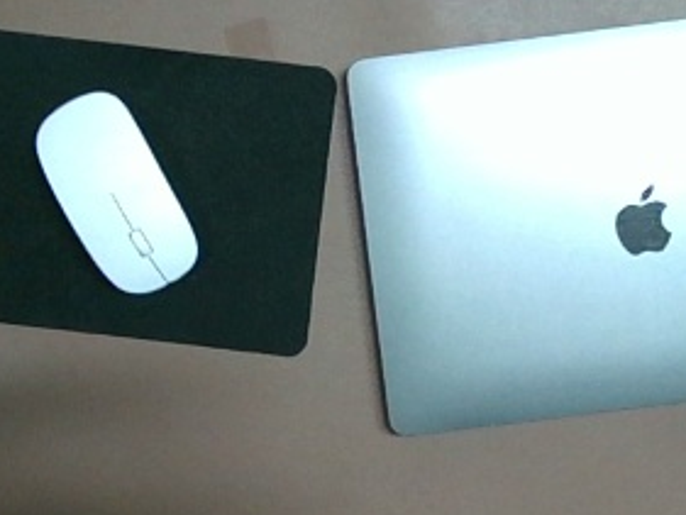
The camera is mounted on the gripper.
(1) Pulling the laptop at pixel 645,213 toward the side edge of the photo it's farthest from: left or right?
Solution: left
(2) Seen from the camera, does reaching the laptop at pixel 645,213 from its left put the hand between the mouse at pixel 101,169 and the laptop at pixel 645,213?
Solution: yes
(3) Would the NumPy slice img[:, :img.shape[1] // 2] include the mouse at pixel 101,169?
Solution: yes
